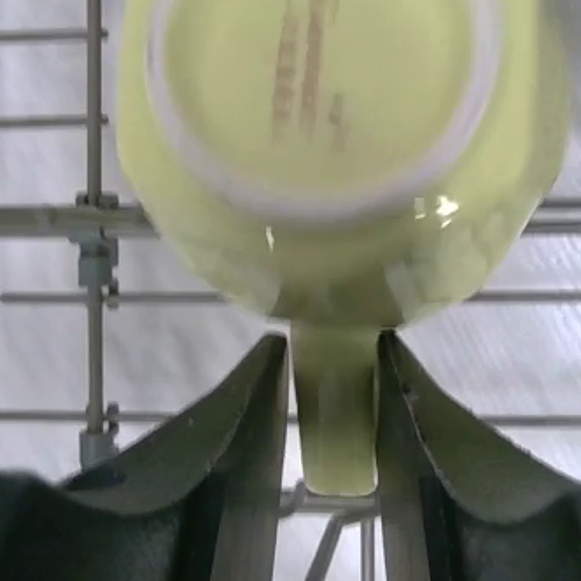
distance from camera to the lime mug located at (338, 72)? A rough figure will do.
99 mm
Does the ray from the fingers go within 40 mm of the lime mug located at (338, 72)? True or false?
false
